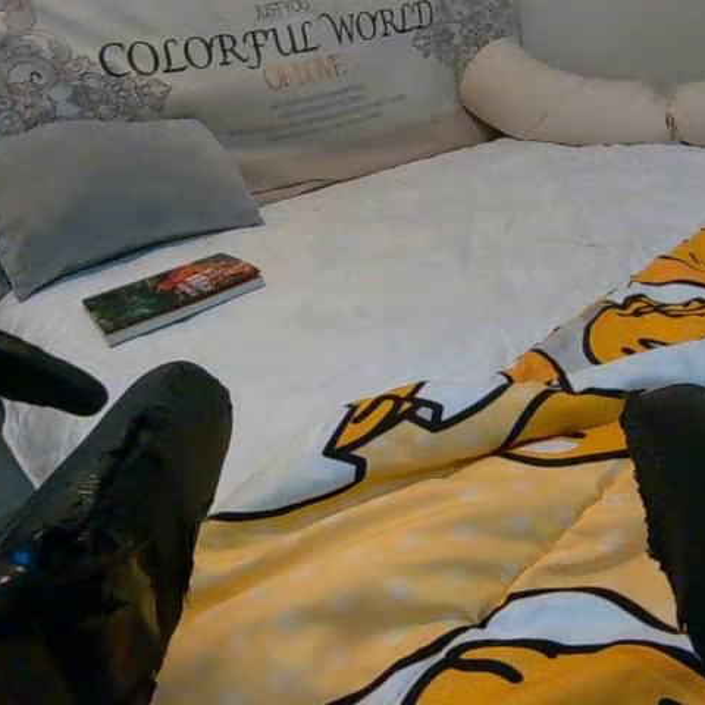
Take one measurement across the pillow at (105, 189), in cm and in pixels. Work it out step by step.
True size ~ 21.5 cm
Edges: (84, 121), (126, 252)
Size in pixels = sqrt((126 - 84)**2 + (252 - 121)**2) = 138 px
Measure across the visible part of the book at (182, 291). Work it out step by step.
True size ~ 20.1 cm
Edges: (96, 323), (254, 266)
Size in pixels = sqrt((254 - 96)**2 + (323 - 266)**2) = 168 px
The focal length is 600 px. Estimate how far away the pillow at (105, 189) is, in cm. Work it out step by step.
Distance from the camera = focal length * true size / size in pixels = 600 * 21.5 / 138 = 93.5 cm
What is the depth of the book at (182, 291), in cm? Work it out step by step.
Distance from the camera = focal length * true size / size in pixels = 600 * 20.1 / 168 = 71.8 cm
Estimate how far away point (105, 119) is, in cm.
101.0
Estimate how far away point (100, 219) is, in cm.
89.4
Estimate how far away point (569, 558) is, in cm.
28.8
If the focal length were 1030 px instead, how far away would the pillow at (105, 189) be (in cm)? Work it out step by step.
Distance from the camera = focal length * true size / size in pixels = 1030 * 21.5 / 138 = 160.5 cm
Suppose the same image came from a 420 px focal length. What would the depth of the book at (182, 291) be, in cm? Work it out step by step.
Distance from the camera = focal length * true size / size in pixels = 420 * 20.1 / 168 = 50.2 cm
